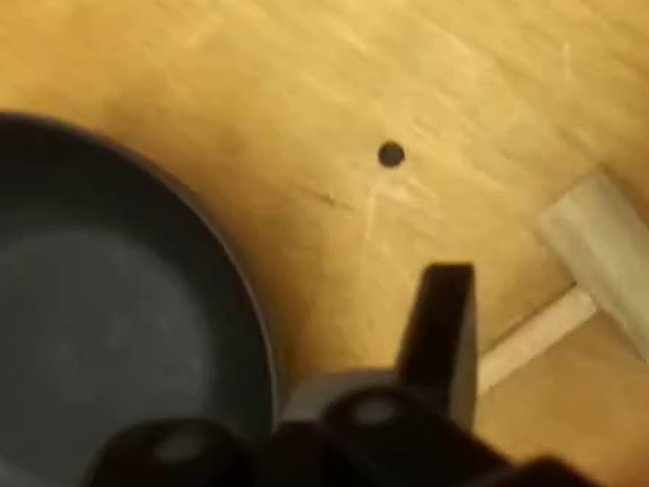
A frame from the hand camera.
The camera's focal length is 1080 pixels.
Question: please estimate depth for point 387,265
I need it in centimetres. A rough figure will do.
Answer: approx. 38 centimetres

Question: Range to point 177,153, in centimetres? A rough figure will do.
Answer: approx. 39 centimetres

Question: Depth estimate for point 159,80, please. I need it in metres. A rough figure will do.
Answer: approx. 0.39 metres

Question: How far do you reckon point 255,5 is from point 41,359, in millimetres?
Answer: approx. 142 millimetres

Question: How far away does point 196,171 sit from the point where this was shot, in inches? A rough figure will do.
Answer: approx. 15 inches

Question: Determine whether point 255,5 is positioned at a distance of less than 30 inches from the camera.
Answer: yes

